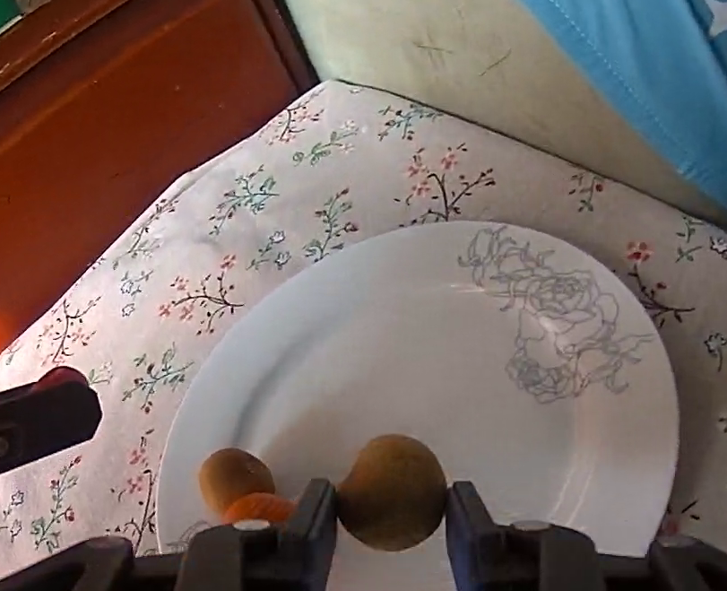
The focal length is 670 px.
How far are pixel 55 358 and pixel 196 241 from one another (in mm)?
116

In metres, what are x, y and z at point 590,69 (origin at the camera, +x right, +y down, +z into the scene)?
(0.089, -0.091, 0.244)

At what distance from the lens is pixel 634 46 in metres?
0.223

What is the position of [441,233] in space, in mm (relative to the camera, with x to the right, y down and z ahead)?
(35, -28, 296)

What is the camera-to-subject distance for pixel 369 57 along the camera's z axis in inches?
15.91

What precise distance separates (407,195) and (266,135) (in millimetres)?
145

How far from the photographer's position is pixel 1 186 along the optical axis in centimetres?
37.8

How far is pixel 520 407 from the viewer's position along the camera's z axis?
0.234 m

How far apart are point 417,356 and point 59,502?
195 mm

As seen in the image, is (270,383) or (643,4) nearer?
(643,4)

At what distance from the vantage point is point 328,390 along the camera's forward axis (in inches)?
10.86

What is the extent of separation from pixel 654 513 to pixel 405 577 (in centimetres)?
8.4

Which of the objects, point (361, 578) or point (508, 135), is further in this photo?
point (508, 135)

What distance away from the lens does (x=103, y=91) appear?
0.392 meters

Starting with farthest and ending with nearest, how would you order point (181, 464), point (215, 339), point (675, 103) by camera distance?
point (215, 339)
point (181, 464)
point (675, 103)

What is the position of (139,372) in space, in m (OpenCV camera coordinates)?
(-0.120, 0.040, 0.342)

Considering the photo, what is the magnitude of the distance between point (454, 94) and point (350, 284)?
132 millimetres

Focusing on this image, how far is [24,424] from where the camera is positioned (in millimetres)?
157

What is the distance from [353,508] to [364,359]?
14.5cm

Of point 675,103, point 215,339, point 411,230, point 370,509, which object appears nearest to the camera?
point 370,509

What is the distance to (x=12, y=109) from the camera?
1.182 feet

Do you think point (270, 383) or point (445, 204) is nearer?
point (270, 383)

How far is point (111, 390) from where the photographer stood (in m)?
0.343
